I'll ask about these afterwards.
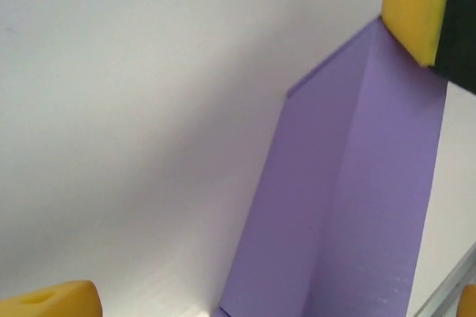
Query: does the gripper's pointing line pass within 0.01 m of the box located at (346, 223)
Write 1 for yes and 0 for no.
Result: 0
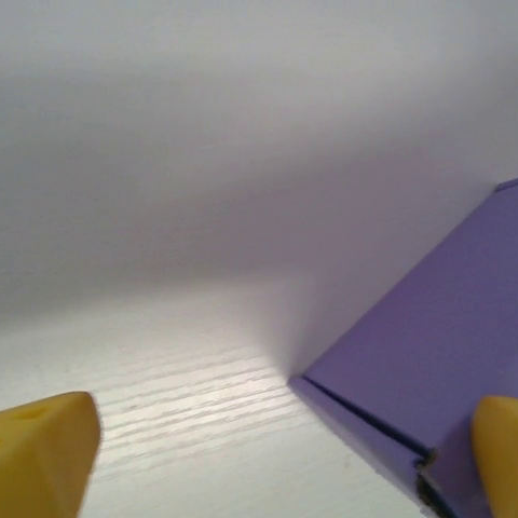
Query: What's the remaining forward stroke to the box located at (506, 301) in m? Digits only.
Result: 0.041
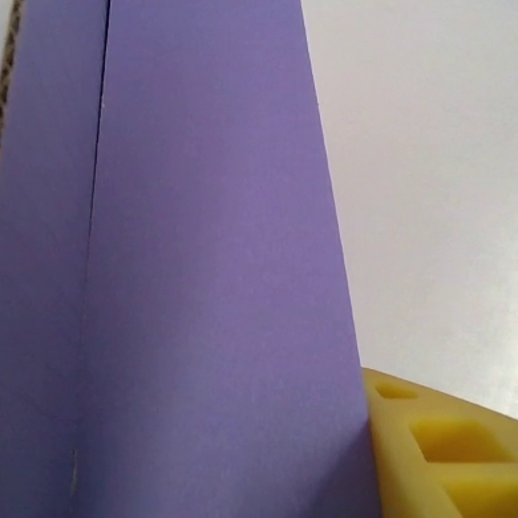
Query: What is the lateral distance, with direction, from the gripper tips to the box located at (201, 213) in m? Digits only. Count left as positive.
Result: 0.005
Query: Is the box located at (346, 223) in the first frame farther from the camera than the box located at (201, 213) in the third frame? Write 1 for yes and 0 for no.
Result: 1
